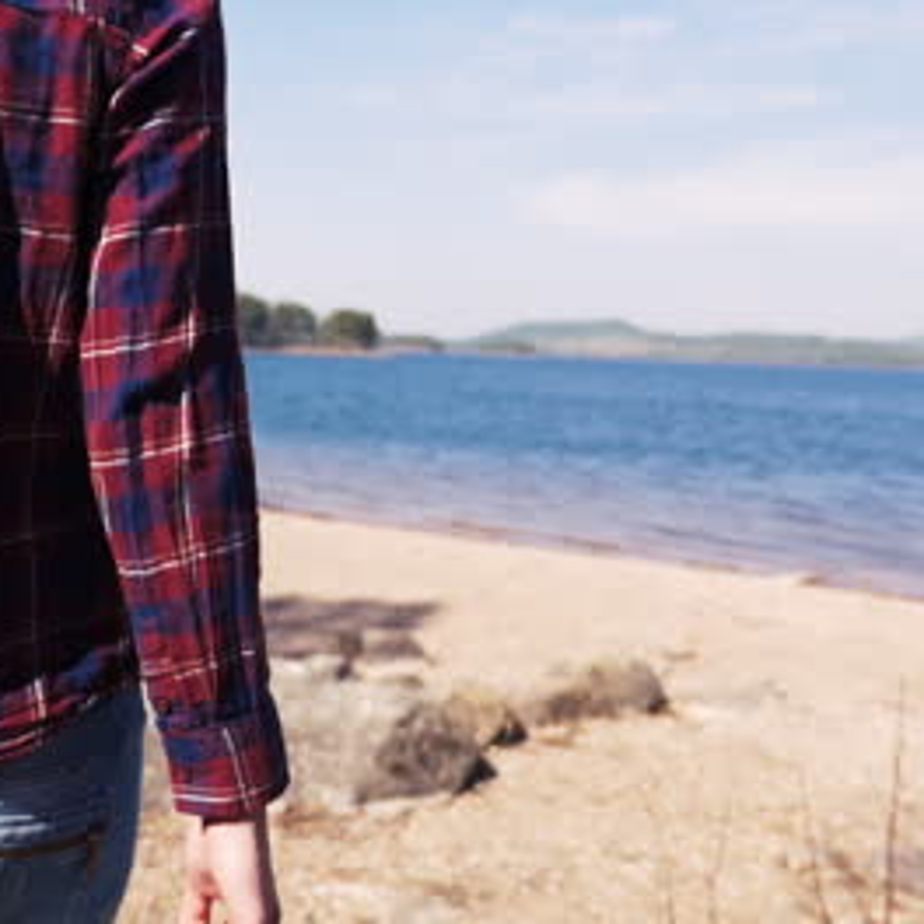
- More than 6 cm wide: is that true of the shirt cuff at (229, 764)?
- Yes.
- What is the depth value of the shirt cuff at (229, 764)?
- Its depth is about 144 cm.
